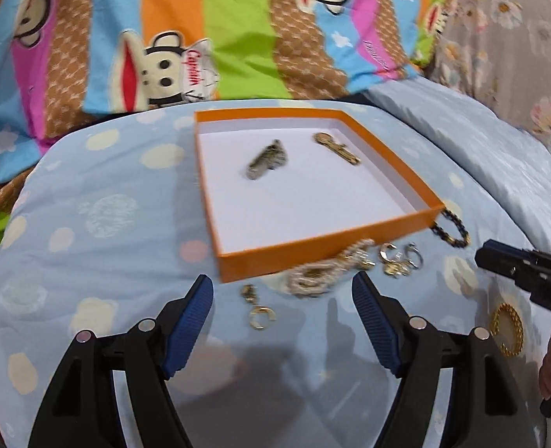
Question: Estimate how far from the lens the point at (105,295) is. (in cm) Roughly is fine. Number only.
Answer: 13

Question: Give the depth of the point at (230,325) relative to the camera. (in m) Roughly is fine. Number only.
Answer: 0.13

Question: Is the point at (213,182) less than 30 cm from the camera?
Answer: yes

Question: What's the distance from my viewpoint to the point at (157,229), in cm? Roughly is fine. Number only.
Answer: 17

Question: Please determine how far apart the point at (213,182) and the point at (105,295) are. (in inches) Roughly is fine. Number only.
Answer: 5

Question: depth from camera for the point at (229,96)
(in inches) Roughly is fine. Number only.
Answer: 16

